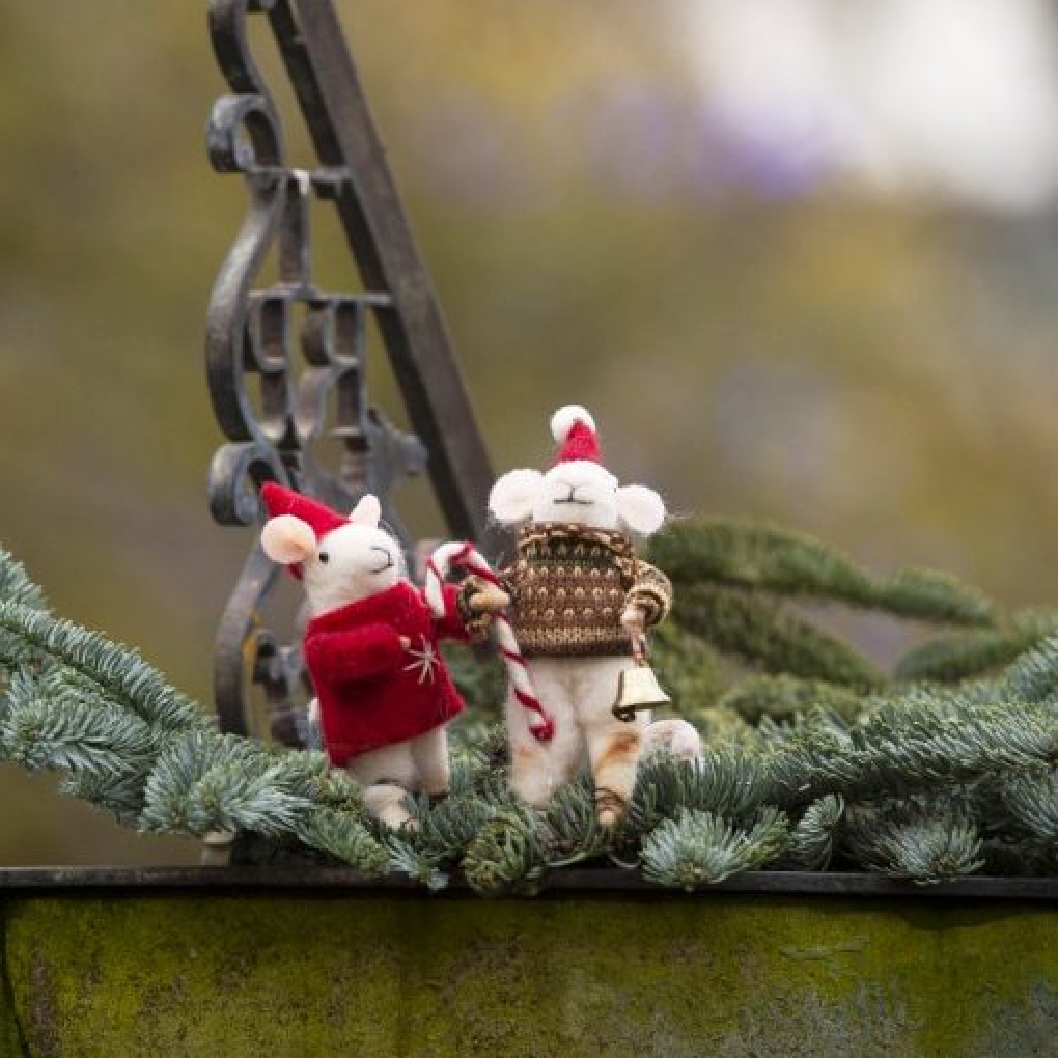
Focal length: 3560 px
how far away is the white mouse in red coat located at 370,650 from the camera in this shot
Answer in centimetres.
around 114.3 centimetres

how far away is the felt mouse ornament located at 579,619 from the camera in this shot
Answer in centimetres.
around 113.6 centimetres

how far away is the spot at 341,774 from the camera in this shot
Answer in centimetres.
around 115.6 centimetres

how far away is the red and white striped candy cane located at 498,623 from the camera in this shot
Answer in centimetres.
around 114.4 centimetres

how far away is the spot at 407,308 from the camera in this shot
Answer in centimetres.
around 160.1 centimetres

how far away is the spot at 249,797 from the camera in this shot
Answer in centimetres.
around 109.4 centimetres

